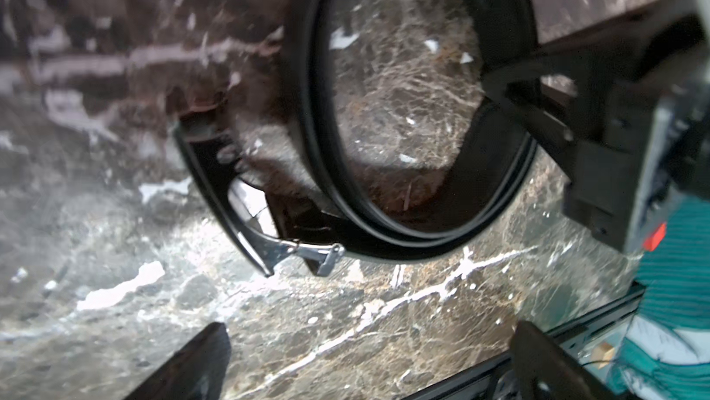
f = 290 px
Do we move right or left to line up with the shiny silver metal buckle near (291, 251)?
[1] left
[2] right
1
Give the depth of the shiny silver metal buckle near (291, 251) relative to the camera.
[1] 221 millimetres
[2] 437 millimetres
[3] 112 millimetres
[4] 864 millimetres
3
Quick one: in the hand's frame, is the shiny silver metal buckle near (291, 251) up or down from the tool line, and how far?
12 millimetres up
